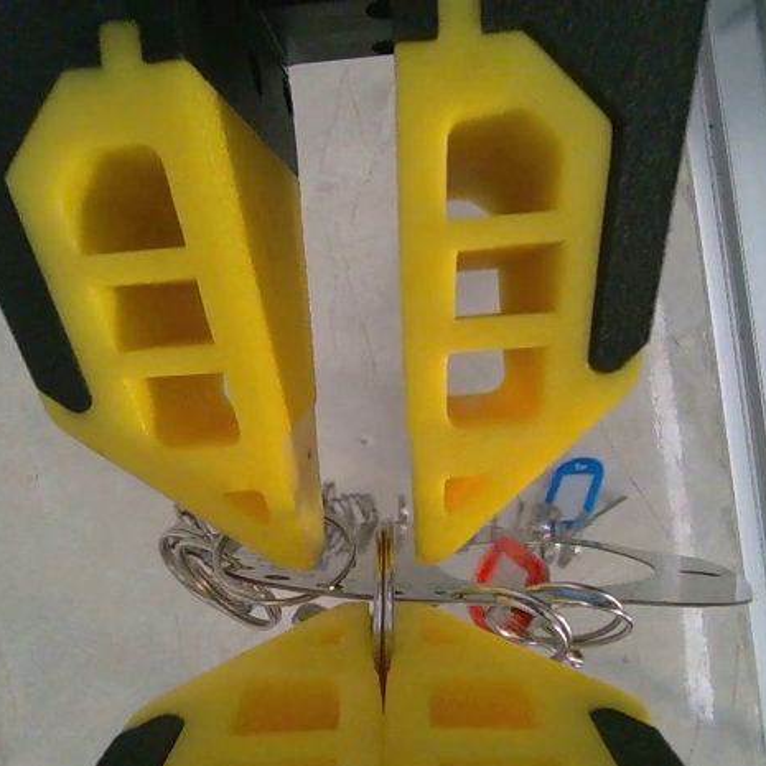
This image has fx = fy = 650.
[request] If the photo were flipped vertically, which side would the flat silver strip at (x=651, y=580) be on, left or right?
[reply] Right
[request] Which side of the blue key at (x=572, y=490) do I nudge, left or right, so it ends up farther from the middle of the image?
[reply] Left
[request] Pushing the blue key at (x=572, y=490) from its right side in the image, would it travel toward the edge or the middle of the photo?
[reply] The middle
